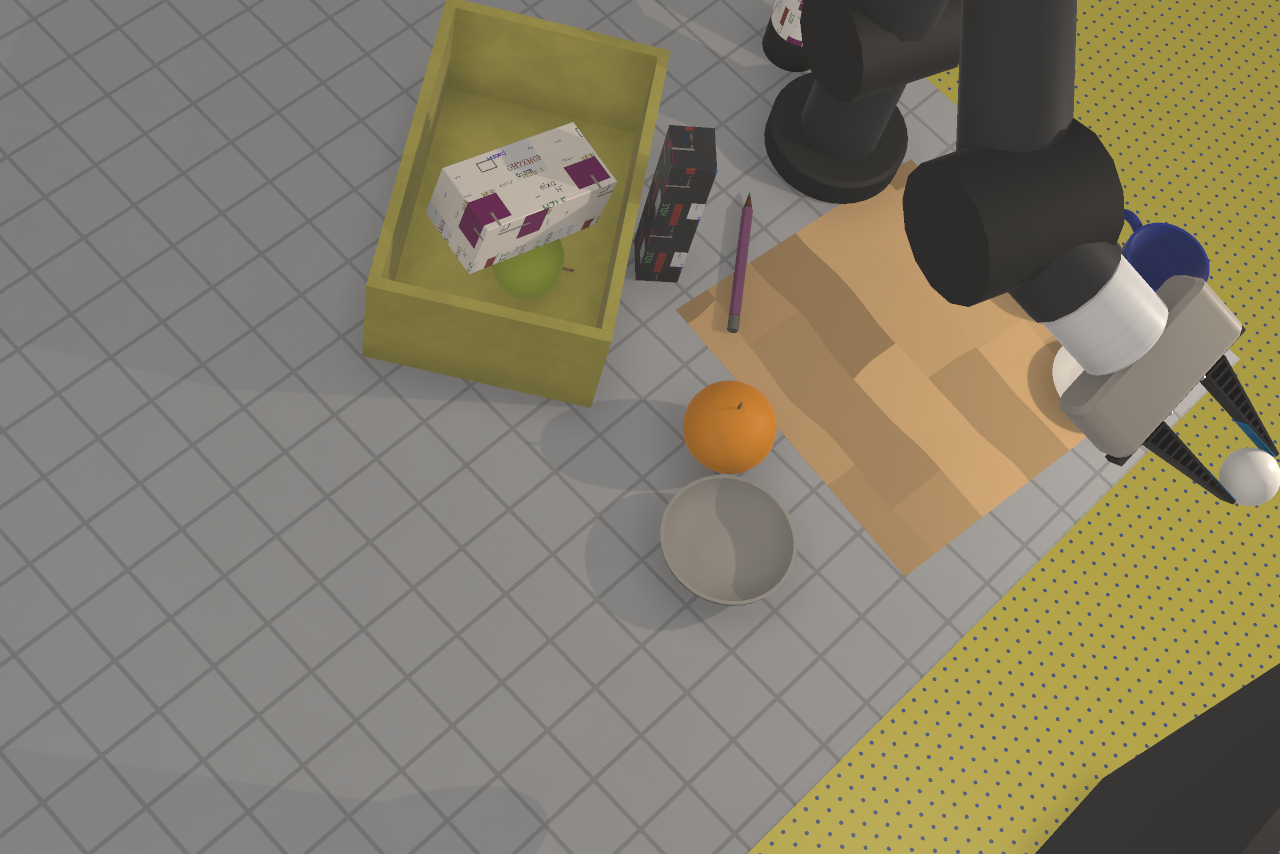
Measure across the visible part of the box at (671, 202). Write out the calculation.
Real size ≈ 4.8 cm
Endpoints: (648, 195), (702, 212)
Size in pixels = √((702 − 648)² + (212 − 195)²) = 57 px
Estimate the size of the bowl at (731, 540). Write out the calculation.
Real size ≈ 11.3 cm
Endpoints: (661, 540), (796, 540)
Size in pixels = 796 − 661 = 135 px
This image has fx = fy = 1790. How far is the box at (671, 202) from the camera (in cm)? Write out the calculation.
Depth = focal length × real size / size in pixels = 1790 × 4.8 / 57 = 150.7 cm
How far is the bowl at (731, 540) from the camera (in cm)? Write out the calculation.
Depth = focal length × real size / size in pixels = 1790 × 11.3 / 135 = 149.8 cm
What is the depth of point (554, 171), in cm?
148.3
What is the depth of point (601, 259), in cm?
160.2
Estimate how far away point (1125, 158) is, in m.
2.82
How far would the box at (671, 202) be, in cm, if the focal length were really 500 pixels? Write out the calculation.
Depth = focal length × real size / size in pixels = 500 × 4.8 / 57 = 42.1 cm
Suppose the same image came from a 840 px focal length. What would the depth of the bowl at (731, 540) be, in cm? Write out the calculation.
Depth = focal length × real size / size in pixels = 840 × 11.3 / 135 = 70.3 cm
